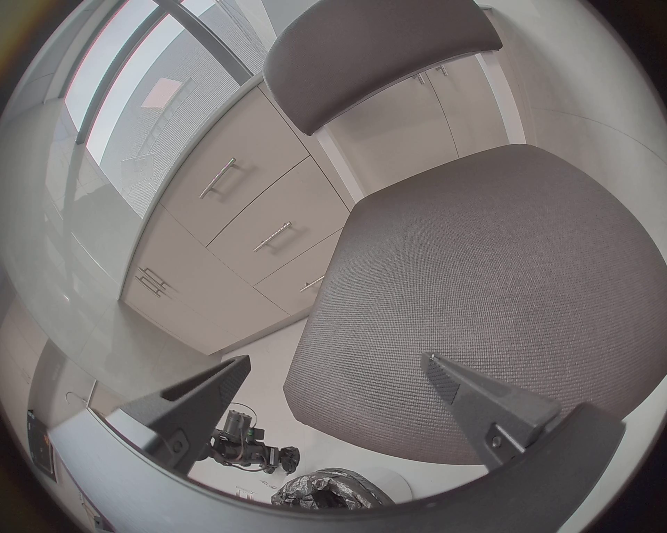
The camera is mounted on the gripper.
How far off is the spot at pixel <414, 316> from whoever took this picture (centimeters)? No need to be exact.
12 cm.
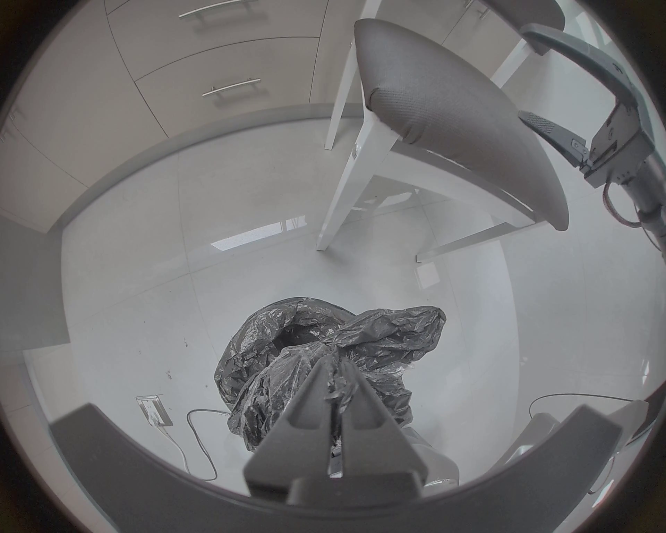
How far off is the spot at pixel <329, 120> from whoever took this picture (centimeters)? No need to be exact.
58 cm.
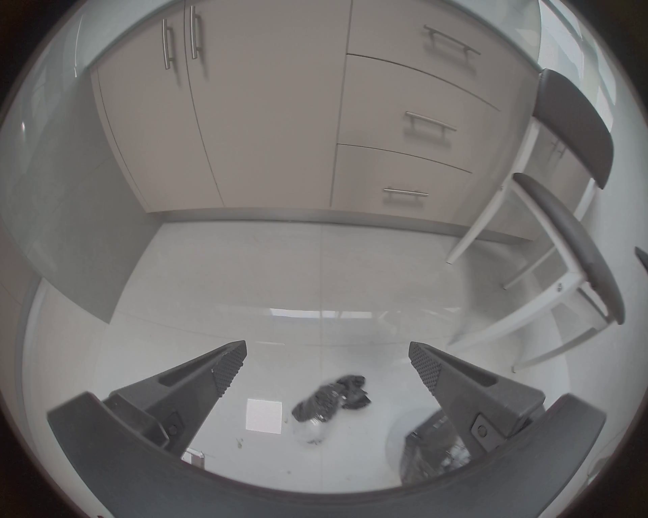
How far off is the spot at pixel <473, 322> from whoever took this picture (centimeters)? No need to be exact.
47 cm.
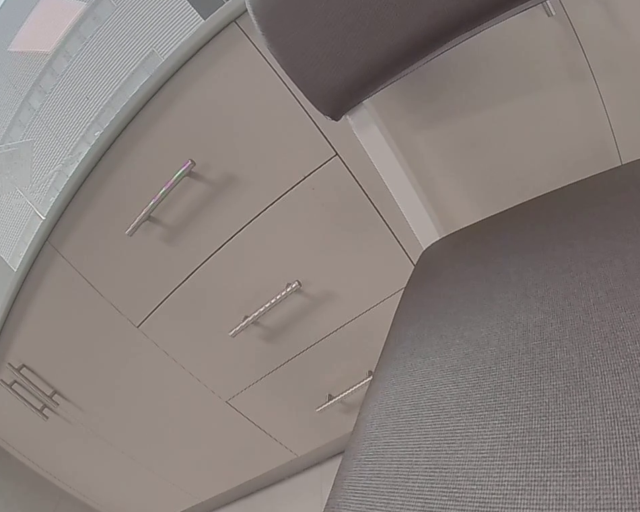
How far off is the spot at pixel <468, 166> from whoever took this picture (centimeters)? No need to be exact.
47 cm.
